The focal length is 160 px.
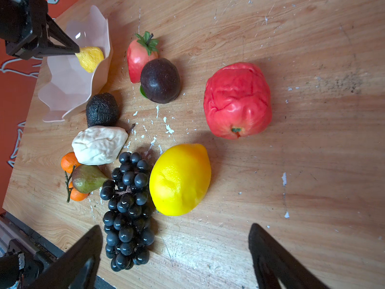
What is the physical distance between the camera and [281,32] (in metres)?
0.215

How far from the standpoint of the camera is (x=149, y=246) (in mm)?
235

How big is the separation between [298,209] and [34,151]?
2.246 ft

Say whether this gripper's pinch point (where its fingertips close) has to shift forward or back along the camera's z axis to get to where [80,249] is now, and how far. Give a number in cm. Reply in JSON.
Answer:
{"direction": "back", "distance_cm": 2.5}

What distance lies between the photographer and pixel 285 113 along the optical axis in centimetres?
19.6

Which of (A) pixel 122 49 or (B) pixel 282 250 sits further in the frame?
(A) pixel 122 49

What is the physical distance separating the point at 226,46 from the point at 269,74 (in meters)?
0.078

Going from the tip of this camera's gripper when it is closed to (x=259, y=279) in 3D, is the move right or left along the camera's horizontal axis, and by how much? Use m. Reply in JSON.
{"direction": "right", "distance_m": 0.044}

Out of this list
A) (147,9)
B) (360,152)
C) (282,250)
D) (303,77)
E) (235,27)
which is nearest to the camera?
(282,250)

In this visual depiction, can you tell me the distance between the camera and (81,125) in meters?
0.378

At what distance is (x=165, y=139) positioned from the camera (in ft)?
0.856

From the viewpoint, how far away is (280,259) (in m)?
0.074

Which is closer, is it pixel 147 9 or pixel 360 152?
pixel 360 152

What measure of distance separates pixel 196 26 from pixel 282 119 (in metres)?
0.205

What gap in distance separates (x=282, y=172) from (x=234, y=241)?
90mm

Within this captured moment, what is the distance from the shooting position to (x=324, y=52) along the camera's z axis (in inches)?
7.53

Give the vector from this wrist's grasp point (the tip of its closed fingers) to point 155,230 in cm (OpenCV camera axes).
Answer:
(-4.7, 6.9, 14.1)

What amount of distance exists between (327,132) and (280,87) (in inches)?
2.60

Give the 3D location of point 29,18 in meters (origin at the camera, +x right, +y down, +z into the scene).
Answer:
(-0.282, -0.203, 0.246)

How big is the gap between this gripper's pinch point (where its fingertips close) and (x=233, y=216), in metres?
0.120

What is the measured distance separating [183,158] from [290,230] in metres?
0.126

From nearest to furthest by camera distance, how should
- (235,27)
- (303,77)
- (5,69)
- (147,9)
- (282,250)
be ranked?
(282,250)
(303,77)
(235,27)
(147,9)
(5,69)

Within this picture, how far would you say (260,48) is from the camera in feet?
0.728

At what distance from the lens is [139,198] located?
21.1 cm

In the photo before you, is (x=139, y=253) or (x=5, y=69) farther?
(x=5, y=69)

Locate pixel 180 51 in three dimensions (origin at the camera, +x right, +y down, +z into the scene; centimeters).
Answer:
(-2.3, -15.3, 28.3)

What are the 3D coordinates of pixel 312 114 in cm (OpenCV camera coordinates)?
(12.6, -3.0, 18.5)
